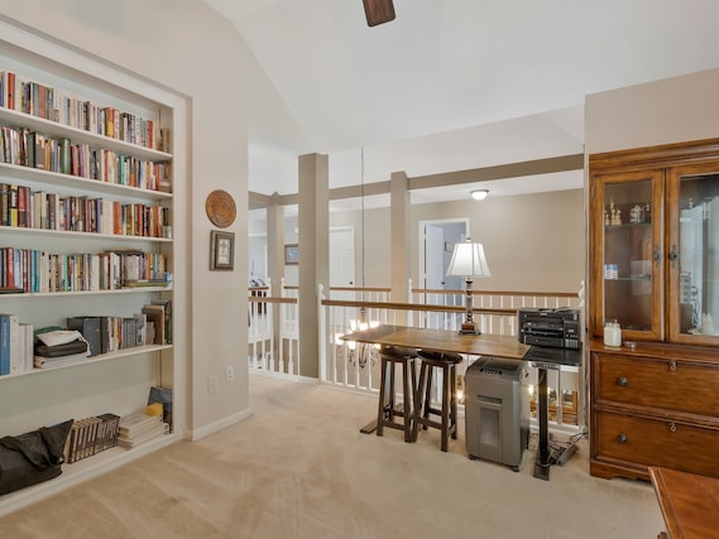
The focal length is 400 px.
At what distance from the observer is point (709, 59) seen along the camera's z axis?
7.68 feet

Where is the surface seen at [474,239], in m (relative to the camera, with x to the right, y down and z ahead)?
(2.12, -0.56, 7.35)

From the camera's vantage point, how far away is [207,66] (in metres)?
2.95

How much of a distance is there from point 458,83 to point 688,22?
1.39 metres

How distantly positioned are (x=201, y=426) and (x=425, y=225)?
5.77 m

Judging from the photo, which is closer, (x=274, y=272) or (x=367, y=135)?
(x=367, y=135)

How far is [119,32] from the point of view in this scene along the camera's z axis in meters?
2.40

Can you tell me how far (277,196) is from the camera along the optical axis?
706 centimetres

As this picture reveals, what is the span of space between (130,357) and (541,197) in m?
6.27

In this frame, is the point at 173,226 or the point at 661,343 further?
the point at 173,226

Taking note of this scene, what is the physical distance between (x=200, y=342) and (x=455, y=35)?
287 cm

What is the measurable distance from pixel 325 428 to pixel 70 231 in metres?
2.15

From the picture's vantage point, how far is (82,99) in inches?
95.8

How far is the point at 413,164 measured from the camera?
19.0 ft

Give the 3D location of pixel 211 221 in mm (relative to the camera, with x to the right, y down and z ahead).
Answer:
(-1099, -358, 2986)

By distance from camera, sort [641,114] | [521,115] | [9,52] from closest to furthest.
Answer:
[9,52] → [641,114] → [521,115]

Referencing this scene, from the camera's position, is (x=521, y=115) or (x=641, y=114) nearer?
(x=641, y=114)

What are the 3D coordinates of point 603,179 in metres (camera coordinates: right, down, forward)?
(1.52, -0.56, 2.48)

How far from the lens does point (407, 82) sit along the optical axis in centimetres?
324

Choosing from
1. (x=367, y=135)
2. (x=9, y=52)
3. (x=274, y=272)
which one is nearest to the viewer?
(x=9, y=52)

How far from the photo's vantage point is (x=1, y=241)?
218cm

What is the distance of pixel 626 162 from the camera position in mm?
2395

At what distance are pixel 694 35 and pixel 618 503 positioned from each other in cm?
267
